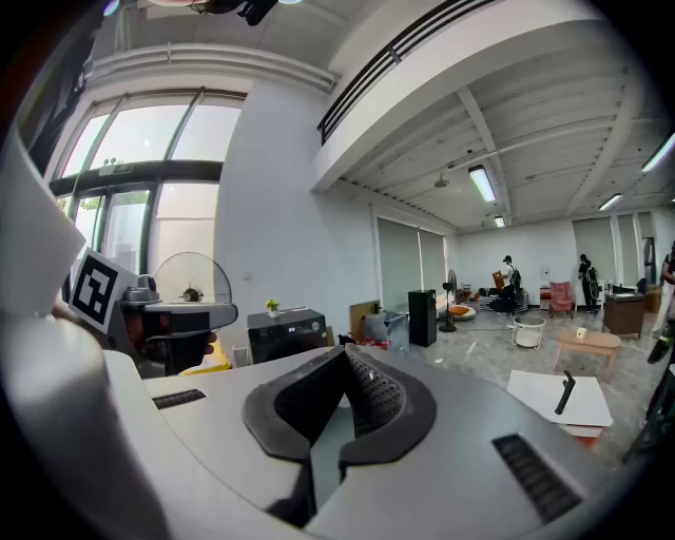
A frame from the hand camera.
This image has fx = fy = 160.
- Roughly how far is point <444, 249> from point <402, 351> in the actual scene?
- About 422 cm.
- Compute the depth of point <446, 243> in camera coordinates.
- About 485 cm.
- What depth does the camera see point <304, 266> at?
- About 200 cm.
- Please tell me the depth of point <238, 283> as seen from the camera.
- About 155 cm.
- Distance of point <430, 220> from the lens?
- About 386 cm.
